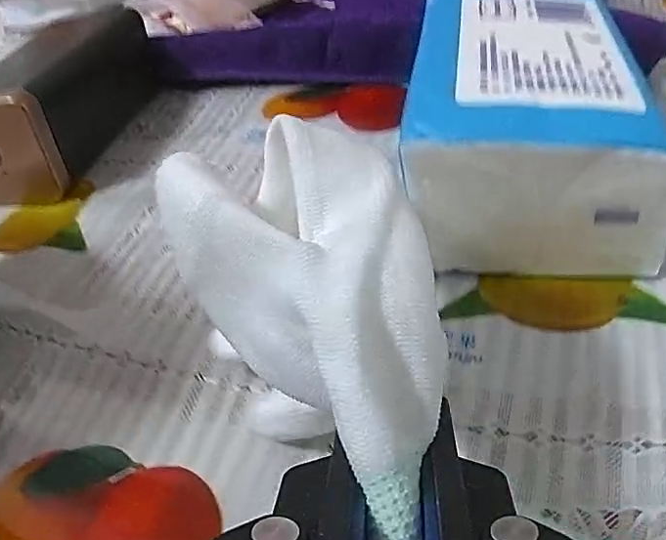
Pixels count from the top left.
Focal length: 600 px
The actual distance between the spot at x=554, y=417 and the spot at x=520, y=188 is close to 71 mm.
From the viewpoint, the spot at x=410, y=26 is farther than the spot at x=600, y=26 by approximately 84 mm.
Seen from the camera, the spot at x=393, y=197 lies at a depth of 115 mm.
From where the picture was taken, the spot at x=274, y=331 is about 112 mm away.
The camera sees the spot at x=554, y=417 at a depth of 159 mm.
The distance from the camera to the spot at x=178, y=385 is 191 mm.
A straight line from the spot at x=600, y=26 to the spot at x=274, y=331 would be 202 mm long.
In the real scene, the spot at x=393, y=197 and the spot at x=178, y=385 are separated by 111 mm, point to point.
